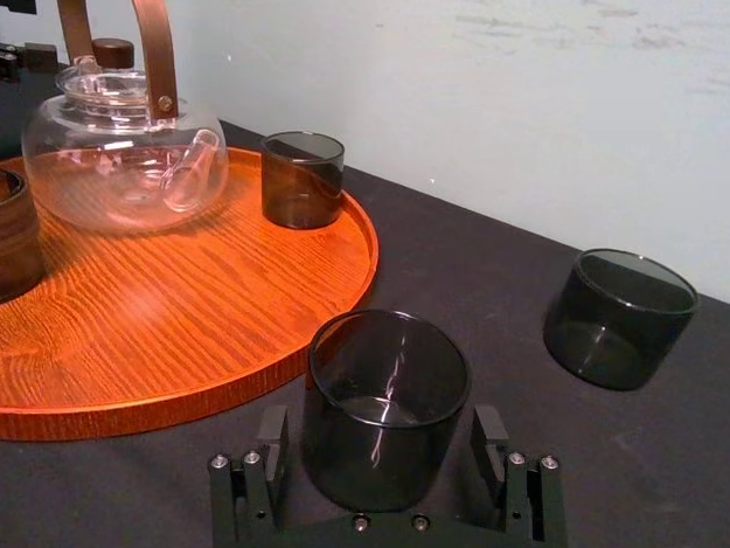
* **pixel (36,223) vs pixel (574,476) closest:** Pixel (574,476).
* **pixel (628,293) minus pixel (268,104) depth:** -0.274 metres.
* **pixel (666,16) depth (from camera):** 0.327 metres.
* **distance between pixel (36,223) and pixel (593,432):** 0.333 metres.
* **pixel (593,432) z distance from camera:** 0.236 metres.
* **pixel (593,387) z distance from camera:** 0.264 metres.
